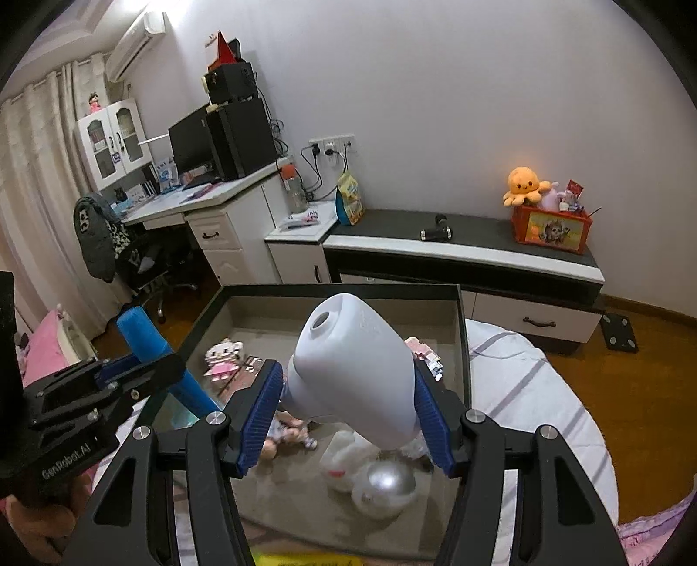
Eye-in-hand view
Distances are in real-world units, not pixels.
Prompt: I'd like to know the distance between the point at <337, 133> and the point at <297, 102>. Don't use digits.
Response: Twenty-seven centimetres

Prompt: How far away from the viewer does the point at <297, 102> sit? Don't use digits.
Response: One hundred five centimetres

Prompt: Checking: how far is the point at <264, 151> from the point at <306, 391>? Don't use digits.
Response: One hundred thirty-five centimetres

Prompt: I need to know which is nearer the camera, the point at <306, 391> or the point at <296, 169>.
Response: The point at <306, 391>

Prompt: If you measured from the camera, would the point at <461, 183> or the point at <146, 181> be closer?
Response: The point at <461, 183>

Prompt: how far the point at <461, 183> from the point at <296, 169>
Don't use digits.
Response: Eighty-four centimetres

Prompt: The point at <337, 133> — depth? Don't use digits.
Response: One hundred eleven centimetres

